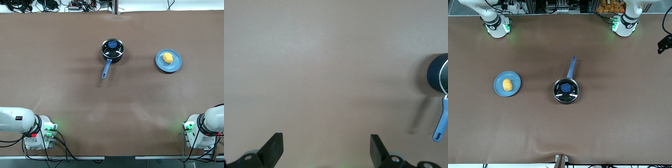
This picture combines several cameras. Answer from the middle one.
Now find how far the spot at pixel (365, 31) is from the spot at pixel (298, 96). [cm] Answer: 38.6 centimeters
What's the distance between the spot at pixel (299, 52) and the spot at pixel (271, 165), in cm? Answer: 53.4 centimeters
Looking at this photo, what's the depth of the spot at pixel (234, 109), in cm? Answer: 66.3 centimeters
